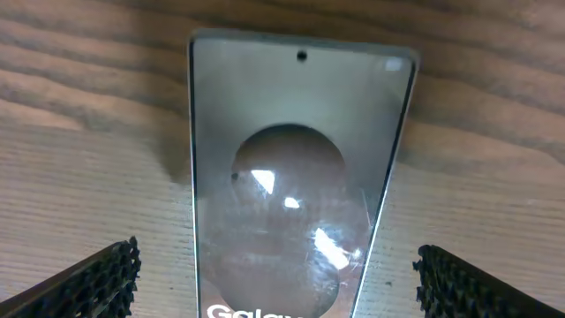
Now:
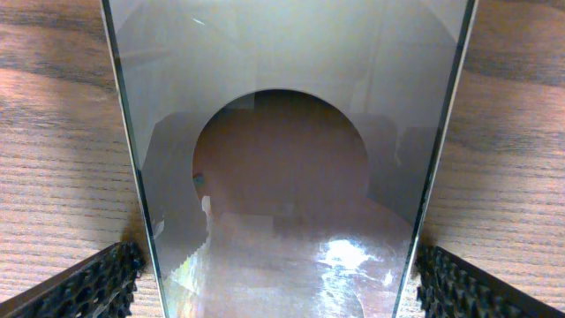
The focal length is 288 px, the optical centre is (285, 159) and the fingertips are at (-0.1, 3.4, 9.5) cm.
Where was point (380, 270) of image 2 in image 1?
[352, 247]
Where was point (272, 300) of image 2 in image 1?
[276, 267]
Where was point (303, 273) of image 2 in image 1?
[298, 246]
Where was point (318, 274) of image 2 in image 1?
[309, 247]
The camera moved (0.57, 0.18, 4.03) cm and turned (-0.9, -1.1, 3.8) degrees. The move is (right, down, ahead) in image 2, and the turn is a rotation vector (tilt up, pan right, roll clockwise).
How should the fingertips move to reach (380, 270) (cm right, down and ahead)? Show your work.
In image 1: (352, 247)
Lens distortion: small
Corrected for the turn = (352, 247) rotated by (0.9, 1.1, -3.8) degrees = (363, 238)
Parallax in y = 238 − 270 = -32 px
Pixels from centre = 238 − 159 = 79 px
Depth = (focal length × move down − pixels from centre × move ahead) / parallax = (288 × 0.18 − 79 × 4.03) / (-32) = (51.84 − 318.37) / (-32) = -266.53 / (-32) = 8.3 cm
Right of the camera = (x − centre x) × depth / focal length = (380 − 285) × 8.3 / 288 = 2.7 cm
Down from the camera = (y − centre y) × depth / focal length = (270 − 159) × 8.3 / 288 = 3.2 cm
From the fingertips = (right, down, depth) − fingertips = (2.7, 3.2, 8.3) − (-0.1, 3.4, 9.5) = (2.8, -0.2, -1.2) cm
Between the fingers? maybe
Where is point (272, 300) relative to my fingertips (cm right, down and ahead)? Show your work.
In image 1: (276, 267)
Lens distortion: small
Corrected for the turn = (276, 267) rotated by (0.9, 1.1, -3.8) degrees = (289, 262)
Parallax in y = 262 − 300 = -38 px
Pixels from centre = 262 − 159 = 103 px
Depth = (focal length × move down − pixels from centre × move ahead) / parallax = (288 × 0.18 − 103 × 4.03) / (-38) = (51.84 − 415.09) / (-38) = -363.25 / (-38) = 9.6 cm
Right of the camera = (x − centre x) × depth / focal length = (272 − 285) × 9.6 / 288 = -0.4 cm
Down from the camera = (y − centre y) × depth / focal length = (300 − 159) × 9.6 / 288 = 4.7 cm
From the fingertips = (right, down, depth) − fingertips = (-0.4, 4.7, 9.6) − (-0.1, 3.4, 9.5) = (-0.3, 1.3, 0.1) cm
Between the fingers? maybe
